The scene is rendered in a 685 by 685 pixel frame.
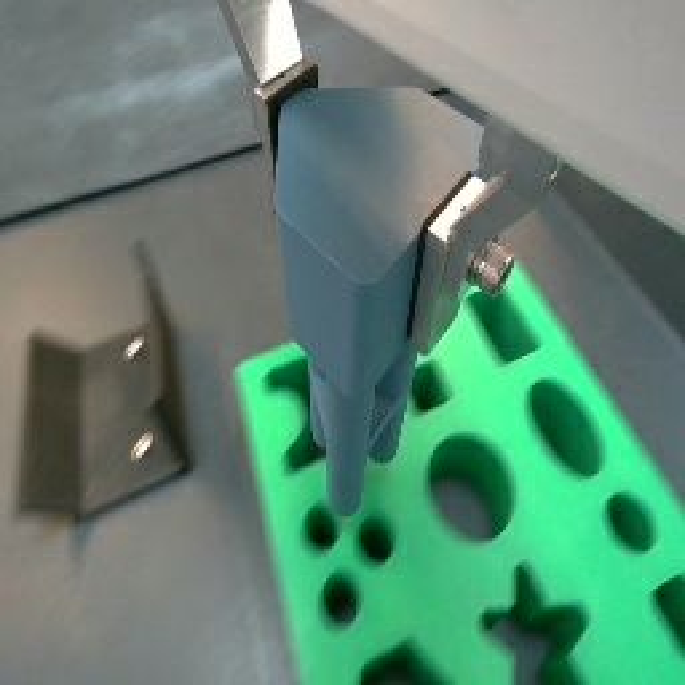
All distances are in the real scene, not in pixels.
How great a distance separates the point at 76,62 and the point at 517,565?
555 millimetres

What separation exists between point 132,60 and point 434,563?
19.59 inches

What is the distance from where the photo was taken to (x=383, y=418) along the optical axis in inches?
7.51

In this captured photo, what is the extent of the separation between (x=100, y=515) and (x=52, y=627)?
57mm

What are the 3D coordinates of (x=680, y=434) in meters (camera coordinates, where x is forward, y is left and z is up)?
(0.321, -0.269, -0.054)

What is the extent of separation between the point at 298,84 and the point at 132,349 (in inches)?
11.05

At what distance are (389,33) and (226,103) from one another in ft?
1.532

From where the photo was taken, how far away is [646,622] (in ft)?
0.714

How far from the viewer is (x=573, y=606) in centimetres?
22.4

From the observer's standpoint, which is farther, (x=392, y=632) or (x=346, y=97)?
(x=392, y=632)

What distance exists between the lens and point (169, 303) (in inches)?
15.70

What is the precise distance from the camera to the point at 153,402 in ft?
0.864

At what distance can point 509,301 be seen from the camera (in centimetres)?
32.7

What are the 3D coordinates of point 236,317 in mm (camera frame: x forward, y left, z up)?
(388, 91, 18)

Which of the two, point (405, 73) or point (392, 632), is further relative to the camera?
point (405, 73)

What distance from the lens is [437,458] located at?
28.3cm

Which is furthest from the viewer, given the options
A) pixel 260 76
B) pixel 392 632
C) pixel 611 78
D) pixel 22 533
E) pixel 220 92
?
pixel 220 92

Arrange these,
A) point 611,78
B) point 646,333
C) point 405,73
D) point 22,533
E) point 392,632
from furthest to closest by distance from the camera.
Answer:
point 405,73, point 646,333, point 22,533, point 392,632, point 611,78

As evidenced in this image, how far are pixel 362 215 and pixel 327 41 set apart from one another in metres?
0.462

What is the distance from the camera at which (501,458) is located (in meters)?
0.264

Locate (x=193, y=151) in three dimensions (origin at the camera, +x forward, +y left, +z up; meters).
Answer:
(0.496, 0.168, 0.171)

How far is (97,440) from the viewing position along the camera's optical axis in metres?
0.325

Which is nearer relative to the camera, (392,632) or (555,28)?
(555,28)
